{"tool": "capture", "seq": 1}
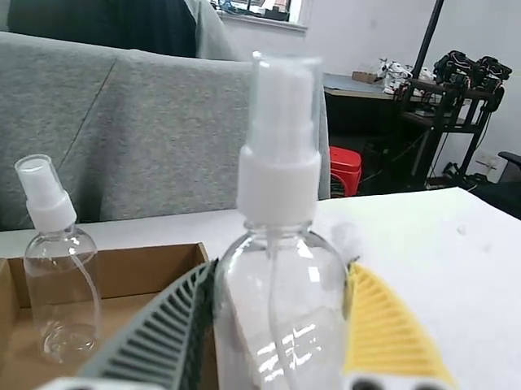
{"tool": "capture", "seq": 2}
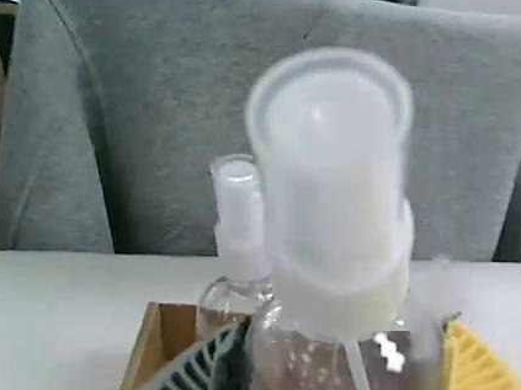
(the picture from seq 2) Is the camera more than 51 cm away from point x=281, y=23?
no
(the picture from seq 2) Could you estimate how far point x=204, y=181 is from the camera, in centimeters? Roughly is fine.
The camera is 43 cm from point x=204, y=181.
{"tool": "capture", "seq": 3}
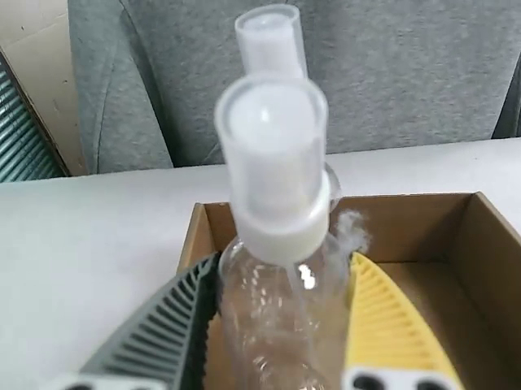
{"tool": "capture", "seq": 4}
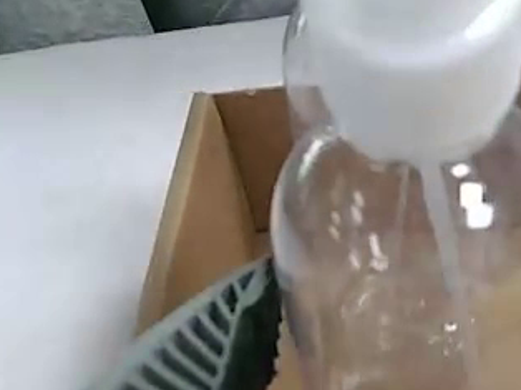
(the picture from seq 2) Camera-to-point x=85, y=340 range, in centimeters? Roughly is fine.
Depth: 35 cm.
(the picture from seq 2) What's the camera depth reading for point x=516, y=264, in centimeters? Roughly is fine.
Its depth is about 44 cm.
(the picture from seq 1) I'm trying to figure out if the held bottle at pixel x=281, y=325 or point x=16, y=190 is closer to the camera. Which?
The held bottle at pixel x=281, y=325 is nearer.
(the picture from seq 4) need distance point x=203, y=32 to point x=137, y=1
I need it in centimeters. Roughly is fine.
I get 3 cm.
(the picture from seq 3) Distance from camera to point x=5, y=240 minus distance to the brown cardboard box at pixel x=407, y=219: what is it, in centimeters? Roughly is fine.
Point x=5, y=240 is farther by 7 cm.
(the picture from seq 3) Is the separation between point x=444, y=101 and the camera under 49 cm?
yes
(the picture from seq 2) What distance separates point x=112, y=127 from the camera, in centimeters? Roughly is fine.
Looks like 42 cm.
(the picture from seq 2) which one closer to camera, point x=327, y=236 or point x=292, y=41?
That's point x=327, y=236.
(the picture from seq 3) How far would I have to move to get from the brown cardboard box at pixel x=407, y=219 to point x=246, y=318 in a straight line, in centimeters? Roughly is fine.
My estimate is 15 cm.
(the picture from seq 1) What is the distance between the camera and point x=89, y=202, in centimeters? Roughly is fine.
Approximately 45 cm.
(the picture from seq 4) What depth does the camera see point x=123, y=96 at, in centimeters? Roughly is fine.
It's roughly 33 cm from the lens.
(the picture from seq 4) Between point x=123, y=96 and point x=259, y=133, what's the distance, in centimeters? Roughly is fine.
Roughly 12 cm in a straight line.
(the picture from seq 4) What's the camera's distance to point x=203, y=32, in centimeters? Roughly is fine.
I'd estimate 36 cm.
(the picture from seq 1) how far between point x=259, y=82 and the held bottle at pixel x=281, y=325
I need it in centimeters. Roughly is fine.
Roughly 6 cm in a straight line.
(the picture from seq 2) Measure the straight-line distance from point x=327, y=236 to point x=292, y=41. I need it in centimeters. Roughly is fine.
roughly 32 cm
